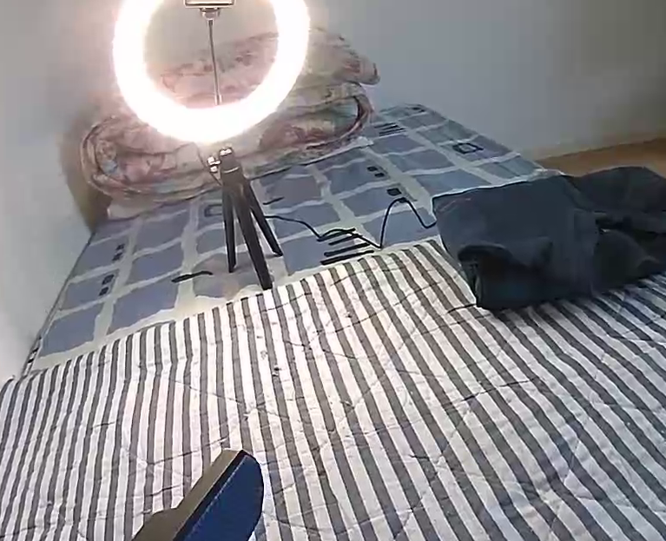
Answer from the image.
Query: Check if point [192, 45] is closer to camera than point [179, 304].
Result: Nope
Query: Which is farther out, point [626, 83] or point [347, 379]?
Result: Point [626, 83]
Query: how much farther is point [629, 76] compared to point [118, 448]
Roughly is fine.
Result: About 1288 mm
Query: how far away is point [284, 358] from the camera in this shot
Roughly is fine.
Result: About 639 mm
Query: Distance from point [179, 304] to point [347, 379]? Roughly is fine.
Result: About 377 mm
